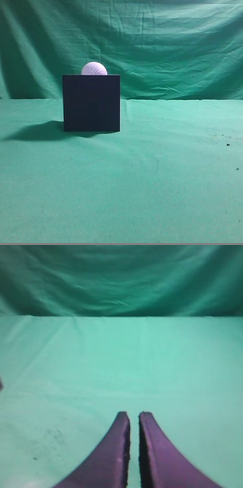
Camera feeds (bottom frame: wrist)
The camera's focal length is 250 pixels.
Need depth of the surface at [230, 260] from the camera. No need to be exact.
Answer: 63 cm
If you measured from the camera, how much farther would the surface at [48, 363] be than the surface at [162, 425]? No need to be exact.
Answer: 17 cm
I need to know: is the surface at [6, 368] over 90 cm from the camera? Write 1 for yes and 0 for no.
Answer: 0
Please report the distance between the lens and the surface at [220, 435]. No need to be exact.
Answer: 34 cm
